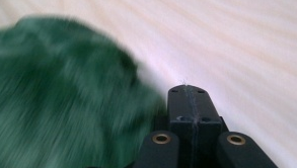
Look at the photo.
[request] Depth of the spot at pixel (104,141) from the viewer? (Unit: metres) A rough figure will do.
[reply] 0.10 metres.
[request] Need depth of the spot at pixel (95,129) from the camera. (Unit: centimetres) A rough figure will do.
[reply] 10 centimetres.
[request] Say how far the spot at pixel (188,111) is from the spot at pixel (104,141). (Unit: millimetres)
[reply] 43 millimetres.
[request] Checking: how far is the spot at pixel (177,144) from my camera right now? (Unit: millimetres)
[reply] 66 millimetres.
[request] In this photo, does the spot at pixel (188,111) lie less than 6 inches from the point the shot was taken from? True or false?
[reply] True.
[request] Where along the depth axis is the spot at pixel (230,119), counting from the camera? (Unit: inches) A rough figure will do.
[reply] 6 inches.
